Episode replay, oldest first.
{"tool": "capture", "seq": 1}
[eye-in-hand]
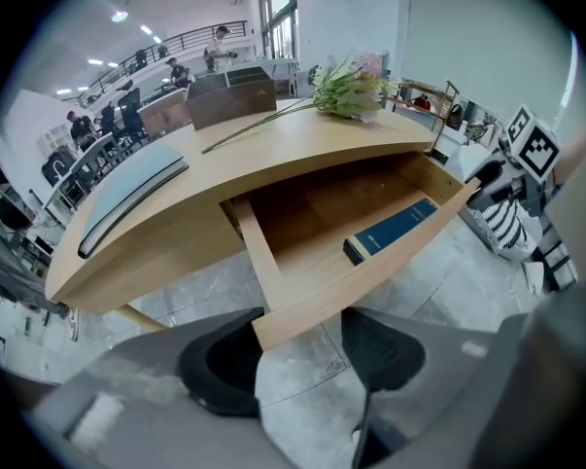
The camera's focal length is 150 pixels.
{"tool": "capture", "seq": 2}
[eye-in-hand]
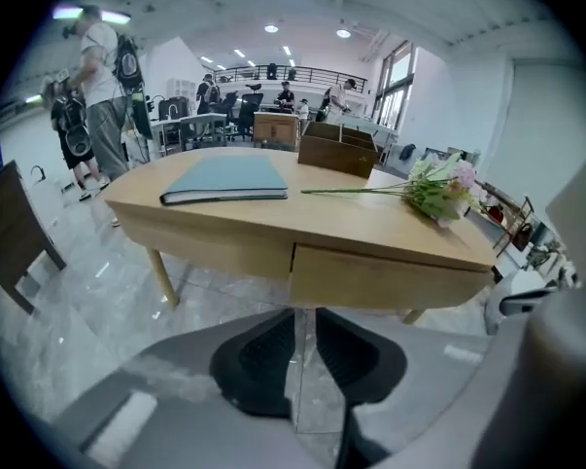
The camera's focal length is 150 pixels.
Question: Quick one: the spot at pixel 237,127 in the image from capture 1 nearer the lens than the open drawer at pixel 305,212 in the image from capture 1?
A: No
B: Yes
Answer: A

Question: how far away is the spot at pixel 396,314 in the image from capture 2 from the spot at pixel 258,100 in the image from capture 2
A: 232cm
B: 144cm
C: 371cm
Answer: C

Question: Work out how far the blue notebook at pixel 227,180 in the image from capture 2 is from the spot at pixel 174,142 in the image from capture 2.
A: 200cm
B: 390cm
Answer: B

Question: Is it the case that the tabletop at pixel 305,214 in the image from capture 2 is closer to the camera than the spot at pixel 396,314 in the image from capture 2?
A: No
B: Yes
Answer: B

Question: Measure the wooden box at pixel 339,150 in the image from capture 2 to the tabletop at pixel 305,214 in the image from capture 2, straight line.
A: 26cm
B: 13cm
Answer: A

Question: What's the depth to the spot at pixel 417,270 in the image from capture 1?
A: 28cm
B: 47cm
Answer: B

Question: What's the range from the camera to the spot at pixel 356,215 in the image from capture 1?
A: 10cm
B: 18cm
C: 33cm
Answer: B

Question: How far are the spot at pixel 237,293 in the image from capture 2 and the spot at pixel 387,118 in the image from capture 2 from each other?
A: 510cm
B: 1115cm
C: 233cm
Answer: A

